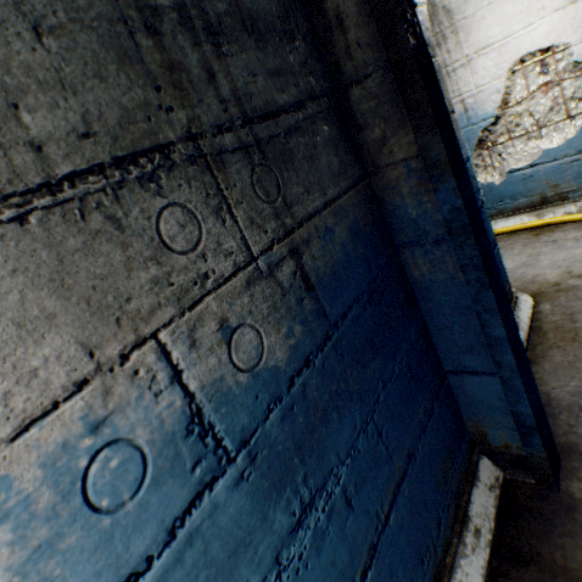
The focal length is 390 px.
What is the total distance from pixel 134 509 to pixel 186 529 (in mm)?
128

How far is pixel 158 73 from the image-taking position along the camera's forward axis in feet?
2.79

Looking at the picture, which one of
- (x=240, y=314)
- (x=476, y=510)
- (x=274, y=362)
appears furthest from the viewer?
(x=476, y=510)

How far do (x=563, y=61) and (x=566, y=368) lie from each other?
2.96 metres

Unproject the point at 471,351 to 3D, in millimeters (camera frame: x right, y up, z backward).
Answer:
(774, -252, -1693)

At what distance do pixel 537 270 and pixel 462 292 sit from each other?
7.85 ft

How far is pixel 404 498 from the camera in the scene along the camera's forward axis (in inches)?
55.9

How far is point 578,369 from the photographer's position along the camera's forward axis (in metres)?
2.32

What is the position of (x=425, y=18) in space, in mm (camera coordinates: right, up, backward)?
(833, 1691, -2309)

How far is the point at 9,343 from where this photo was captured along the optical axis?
0.61 metres

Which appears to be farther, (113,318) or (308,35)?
(308,35)

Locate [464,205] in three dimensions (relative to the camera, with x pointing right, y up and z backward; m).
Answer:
(0.62, 0.31, -1.38)

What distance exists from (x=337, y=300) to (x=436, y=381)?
0.77 metres

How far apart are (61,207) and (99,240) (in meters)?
0.08

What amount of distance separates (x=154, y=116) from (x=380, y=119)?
88 cm

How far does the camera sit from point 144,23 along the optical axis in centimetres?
83

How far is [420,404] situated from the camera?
5.26 feet

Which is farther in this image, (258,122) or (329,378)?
(329,378)

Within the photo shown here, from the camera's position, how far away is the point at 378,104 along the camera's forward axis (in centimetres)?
137

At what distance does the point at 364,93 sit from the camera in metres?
1.37

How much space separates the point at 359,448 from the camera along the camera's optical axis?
49.5 inches

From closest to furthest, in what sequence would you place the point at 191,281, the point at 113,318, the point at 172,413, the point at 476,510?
the point at 113,318 → the point at 172,413 → the point at 191,281 → the point at 476,510

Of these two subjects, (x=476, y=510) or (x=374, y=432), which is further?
(x=476, y=510)
